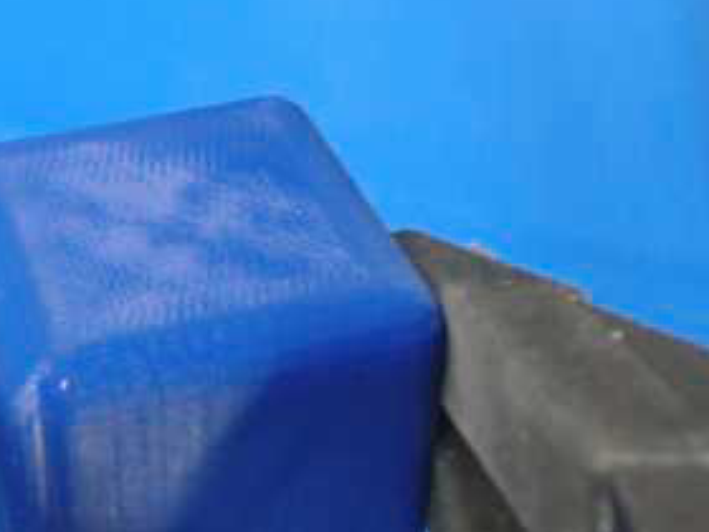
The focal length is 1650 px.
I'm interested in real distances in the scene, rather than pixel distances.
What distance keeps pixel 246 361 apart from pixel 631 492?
0.154 ft

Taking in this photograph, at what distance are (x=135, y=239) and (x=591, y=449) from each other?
0.055m

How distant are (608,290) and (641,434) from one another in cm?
46.1

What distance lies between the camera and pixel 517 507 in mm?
121

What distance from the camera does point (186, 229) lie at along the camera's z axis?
0.147m

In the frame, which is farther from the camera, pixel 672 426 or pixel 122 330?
pixel 122 330

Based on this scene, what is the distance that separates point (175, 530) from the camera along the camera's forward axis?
5.51 inches

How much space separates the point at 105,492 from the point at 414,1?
493 millimetres

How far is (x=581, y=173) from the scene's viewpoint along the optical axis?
0.586 metres

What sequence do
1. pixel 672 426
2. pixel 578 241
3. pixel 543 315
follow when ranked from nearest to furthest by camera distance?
pixel 672 426, pixel 543 315, pixel 578 241

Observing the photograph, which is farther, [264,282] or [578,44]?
[578,44]

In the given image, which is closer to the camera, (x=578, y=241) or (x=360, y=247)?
(x=360, y=247)

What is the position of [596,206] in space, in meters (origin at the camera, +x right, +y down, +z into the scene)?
(0.083, -0.021, 0.580)

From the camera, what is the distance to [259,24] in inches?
23.03

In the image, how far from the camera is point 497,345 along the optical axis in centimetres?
12.8

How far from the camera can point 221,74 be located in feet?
1.856

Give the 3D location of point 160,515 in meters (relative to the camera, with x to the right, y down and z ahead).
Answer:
(-0.016, 0.021, 0.139)

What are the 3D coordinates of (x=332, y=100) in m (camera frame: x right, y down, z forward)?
(-0.007, -0.058, 0.574)

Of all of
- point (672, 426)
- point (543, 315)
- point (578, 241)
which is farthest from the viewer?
point (578, 241)

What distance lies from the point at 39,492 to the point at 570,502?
0.046 meters

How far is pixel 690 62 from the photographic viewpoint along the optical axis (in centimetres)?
63.5

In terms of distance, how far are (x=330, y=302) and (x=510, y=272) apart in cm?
1.7

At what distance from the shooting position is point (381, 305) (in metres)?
0.140
